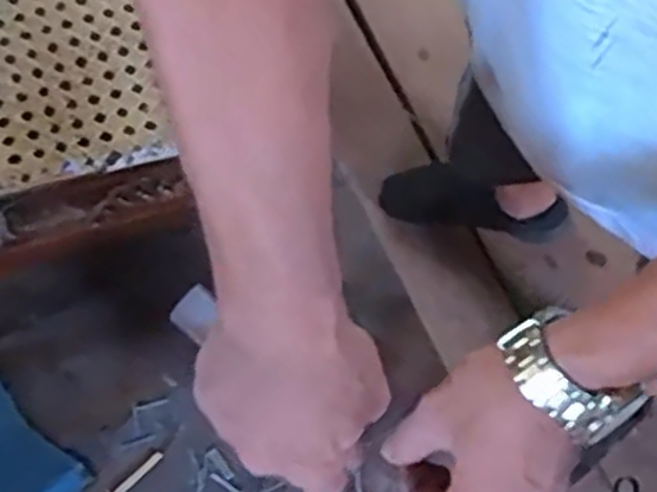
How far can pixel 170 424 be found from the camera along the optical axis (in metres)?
0.52

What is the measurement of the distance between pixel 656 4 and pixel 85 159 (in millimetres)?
344

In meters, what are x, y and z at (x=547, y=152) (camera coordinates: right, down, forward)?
(0.152, -0.065, 0.585)

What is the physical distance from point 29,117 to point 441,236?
0.82 metres

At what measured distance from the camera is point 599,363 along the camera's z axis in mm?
370

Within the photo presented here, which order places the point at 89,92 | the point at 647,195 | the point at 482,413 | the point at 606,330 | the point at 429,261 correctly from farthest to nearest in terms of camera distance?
the point at 429,261, the point at 89,92, the point at 647,195, the point at 482,413, the point at 606,330

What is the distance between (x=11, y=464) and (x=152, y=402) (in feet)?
0.28

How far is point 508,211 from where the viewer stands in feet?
3.89

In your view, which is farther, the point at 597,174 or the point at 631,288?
the point at 597,174

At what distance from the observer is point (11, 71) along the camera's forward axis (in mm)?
567

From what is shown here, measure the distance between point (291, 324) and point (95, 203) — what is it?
197 millimetres

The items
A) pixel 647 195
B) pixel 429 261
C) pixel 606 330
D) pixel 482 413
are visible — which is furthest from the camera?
pixel 429 261

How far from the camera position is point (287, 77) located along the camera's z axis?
327mm

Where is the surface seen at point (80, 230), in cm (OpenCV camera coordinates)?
(-14.4, -0.8, 52.3)

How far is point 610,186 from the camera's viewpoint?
0.54 metres

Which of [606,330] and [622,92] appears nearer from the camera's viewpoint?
[606,330]

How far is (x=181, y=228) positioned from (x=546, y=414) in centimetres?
25.0

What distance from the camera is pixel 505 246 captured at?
4.177ft

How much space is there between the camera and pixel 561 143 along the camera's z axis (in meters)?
0.55

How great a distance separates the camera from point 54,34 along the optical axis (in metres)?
0.58

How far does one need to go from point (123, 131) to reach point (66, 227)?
71 mm

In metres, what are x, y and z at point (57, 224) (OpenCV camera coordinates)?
(-0.156, -0.012, 0.523)
